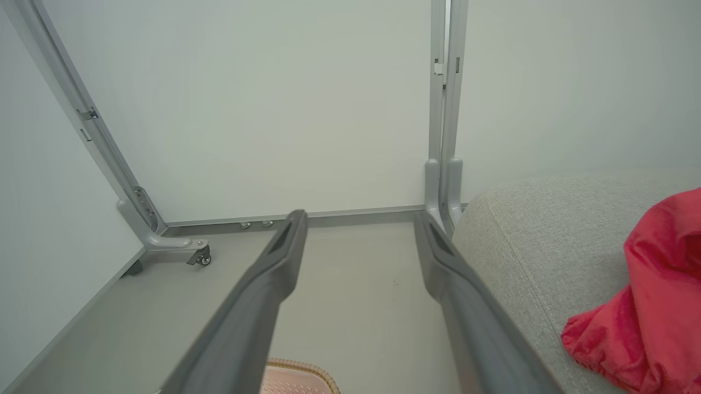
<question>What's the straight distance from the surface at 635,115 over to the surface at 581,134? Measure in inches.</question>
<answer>About 5.4 in apart.</answer>
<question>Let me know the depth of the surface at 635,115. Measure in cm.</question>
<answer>Close to 67.0 cm.</answer>
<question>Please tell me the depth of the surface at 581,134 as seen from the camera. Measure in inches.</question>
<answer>It's 27.9 in away.</answer>
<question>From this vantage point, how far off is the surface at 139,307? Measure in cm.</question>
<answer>Close to 75.1 cm.</answer>
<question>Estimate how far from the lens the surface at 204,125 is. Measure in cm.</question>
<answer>Somewhere near 76.9 cm.</answer>
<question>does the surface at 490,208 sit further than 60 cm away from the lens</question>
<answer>No</answer>
